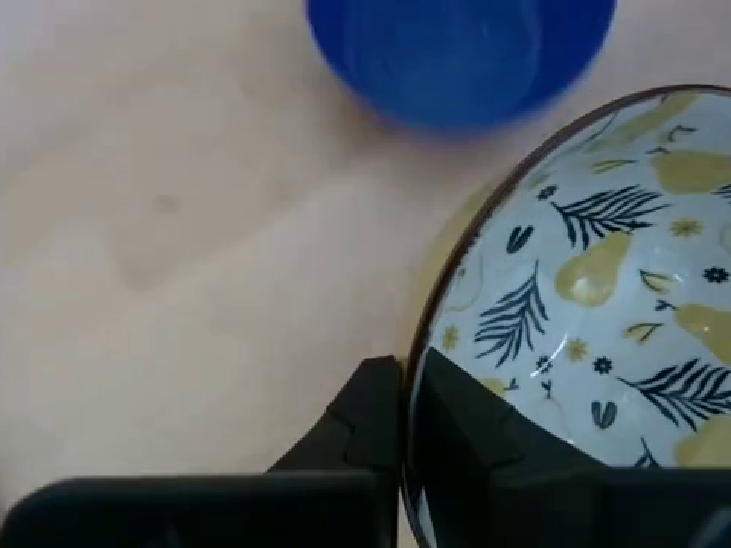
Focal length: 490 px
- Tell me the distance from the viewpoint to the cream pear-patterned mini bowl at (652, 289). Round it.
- The camera is separated from the cream pear-patterned mini bowl at (652, 289) by 0.14 meters.
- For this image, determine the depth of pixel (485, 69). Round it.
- The distance between the lens and pixel (485, 69) is 0.24 meters.
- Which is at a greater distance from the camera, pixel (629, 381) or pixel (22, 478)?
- Depth comparison of pixel (629, 381) and pixel (22, 478): the farther is pixel (22, 478).
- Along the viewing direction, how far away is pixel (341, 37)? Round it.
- The picture puts pixel (341, 37) at a depth of 0.23 meters.
